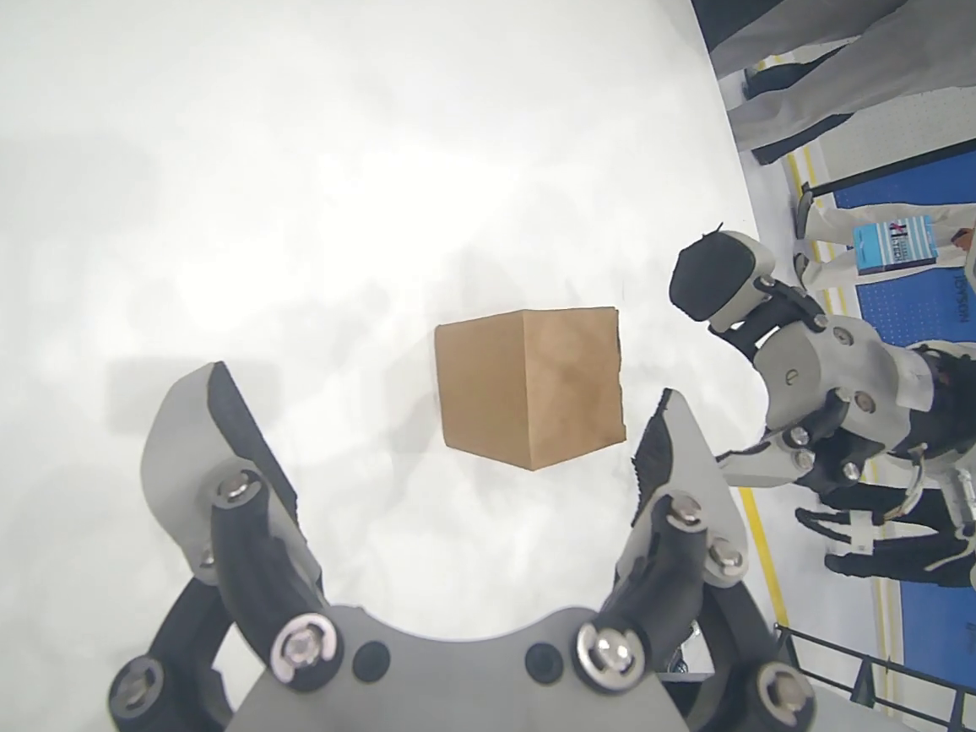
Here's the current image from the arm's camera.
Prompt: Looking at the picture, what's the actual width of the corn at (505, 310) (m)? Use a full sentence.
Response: I'd need a view that shows the corn, and this one doesn't.

Prompt: Point to a carton.
Response: (530, 389)

